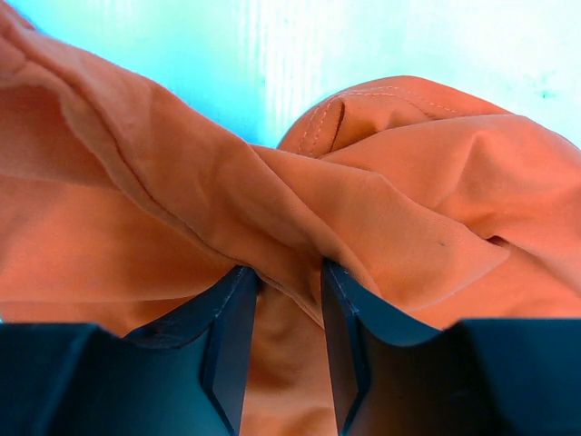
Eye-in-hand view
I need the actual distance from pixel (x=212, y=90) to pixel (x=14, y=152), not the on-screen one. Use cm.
Approximately 7.9 cm.
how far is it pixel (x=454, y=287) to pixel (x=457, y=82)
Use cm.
Approximately 9.9 cm.
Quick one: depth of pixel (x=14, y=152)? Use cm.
Approximately 12.5 cm.
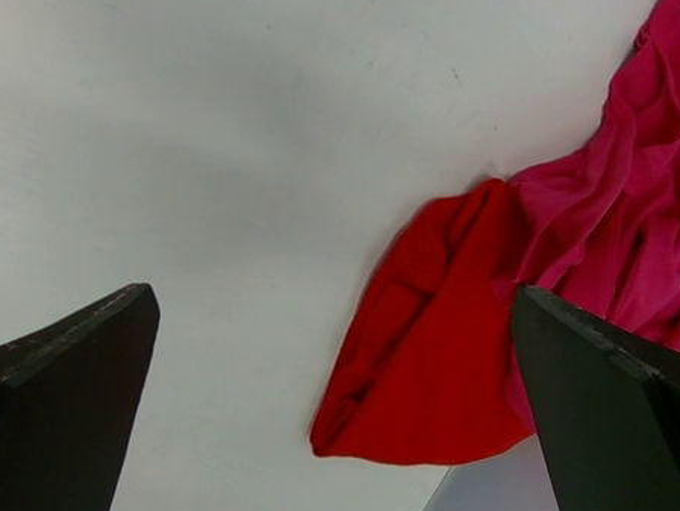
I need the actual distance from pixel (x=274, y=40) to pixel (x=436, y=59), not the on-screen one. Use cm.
Approximately 9.1 cm.
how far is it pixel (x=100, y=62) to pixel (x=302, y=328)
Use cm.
Approximately 18.2 cm.
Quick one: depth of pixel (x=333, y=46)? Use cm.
Approximately 28.3 cm.
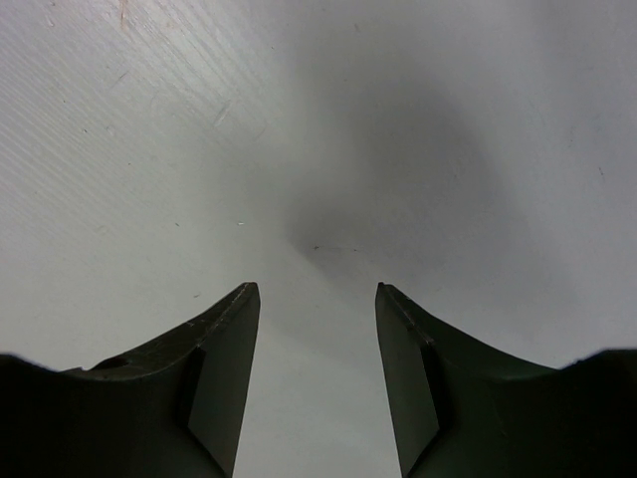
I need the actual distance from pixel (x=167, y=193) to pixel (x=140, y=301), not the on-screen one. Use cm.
Approximately 6.9 cm.
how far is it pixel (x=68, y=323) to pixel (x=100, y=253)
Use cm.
Approximately 5.9 cm.
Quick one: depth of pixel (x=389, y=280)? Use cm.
Approximately 18.9 cm.
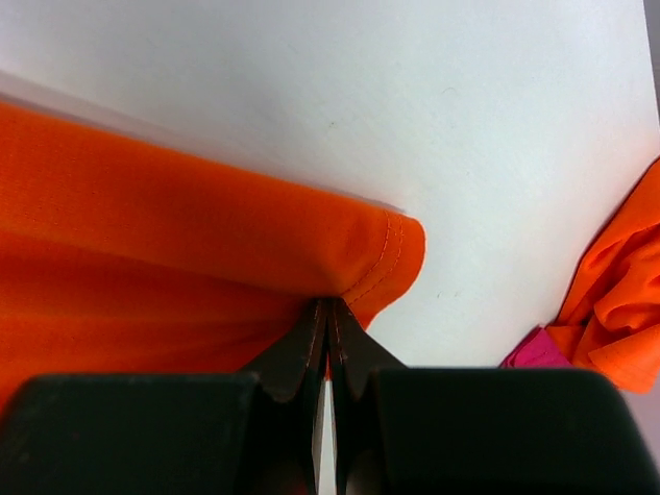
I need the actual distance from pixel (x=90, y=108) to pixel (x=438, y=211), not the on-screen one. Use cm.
Approximately 12.1 cm.
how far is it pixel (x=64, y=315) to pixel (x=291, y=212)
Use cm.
Approximately 6.5 cm.
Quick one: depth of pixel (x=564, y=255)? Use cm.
Approximately 24.7 cm.
